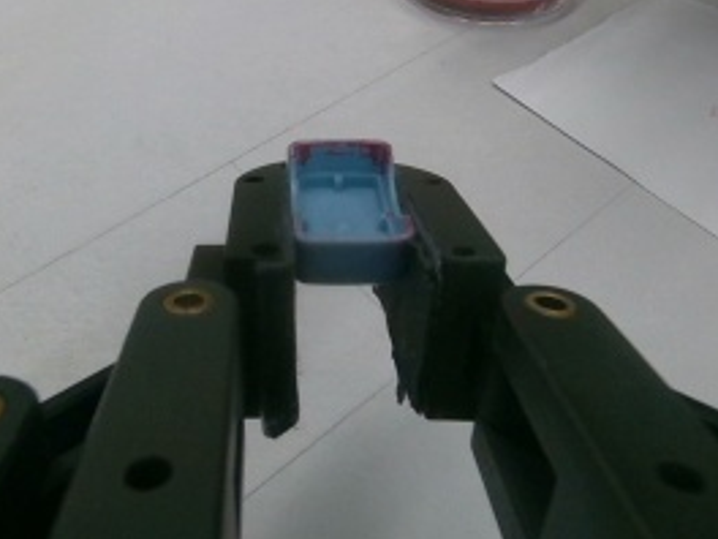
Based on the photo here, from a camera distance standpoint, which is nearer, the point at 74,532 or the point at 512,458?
the point at 74,532

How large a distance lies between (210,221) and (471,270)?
118 mm

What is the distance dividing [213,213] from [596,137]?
0.442ft

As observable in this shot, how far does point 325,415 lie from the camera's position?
0.496 ft

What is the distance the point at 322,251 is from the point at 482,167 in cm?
12.4

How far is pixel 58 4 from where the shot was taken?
0.806 ft

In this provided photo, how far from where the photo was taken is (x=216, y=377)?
65 mm

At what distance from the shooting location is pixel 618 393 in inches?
2.63

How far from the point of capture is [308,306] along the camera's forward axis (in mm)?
169

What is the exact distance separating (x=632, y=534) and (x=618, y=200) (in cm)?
16.4

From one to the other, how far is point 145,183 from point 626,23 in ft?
0.669

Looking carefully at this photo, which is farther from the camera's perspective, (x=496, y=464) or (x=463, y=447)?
(x=463, y=447)

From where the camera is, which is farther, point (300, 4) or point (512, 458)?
point (300, 4)

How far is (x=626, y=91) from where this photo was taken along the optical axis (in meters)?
0.229

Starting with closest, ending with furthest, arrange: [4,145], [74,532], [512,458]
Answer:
[74,532]
[512,458]
[4,145]

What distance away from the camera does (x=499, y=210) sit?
0.634 ft

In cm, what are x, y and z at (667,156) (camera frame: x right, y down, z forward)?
(10.3, -3.8, 21.1)

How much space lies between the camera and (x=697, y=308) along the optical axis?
6.96 inches

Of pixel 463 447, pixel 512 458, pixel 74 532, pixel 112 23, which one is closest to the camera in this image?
pixel 74 532

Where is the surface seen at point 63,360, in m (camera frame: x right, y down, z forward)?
(-0.081, 0.025, 0.154)

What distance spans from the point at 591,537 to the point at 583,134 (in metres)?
0.181

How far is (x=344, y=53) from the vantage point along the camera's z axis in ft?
0.772

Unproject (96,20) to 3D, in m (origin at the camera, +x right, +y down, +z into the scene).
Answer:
(-0.112, -0.106, 0.240)
